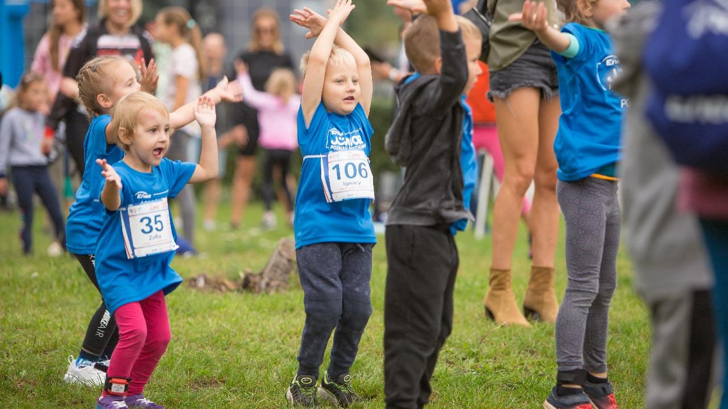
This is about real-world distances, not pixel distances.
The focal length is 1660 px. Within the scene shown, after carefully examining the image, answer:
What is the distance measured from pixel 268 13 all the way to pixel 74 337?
1111cm

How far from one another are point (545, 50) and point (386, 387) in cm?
391

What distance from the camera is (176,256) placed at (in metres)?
15.4

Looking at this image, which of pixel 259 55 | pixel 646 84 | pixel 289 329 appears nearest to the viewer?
pixel 646 84

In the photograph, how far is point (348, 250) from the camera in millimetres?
7391

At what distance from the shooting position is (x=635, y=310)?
1095cm

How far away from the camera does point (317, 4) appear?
37.5 meters

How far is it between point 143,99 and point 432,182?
1606mm

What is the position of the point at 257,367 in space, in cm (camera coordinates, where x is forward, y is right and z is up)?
(859, -55, -84)

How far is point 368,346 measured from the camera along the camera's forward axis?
30.7 feet

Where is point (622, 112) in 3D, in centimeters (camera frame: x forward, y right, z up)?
(727, 113, 40)

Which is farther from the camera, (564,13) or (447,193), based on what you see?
(564,13)

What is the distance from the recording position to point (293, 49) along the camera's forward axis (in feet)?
129

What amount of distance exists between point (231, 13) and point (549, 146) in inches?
1245

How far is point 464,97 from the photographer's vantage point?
6.82 meters

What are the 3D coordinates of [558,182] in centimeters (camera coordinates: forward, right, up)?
(751, 88, 10)

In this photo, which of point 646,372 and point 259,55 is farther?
point 259,55

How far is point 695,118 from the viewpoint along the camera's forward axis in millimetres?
3918

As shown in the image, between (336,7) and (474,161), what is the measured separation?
4.33 ft

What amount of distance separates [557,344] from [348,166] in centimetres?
120

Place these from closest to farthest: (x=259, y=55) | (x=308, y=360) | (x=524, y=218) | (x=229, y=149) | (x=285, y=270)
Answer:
1. (x=308, y=360)
2. (x=285, y=270)
3. (x=524, y=218)
4. (x=259, y=55)
5. (x=229, y=149)

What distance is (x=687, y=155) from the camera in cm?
399

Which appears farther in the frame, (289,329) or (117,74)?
(289,329)
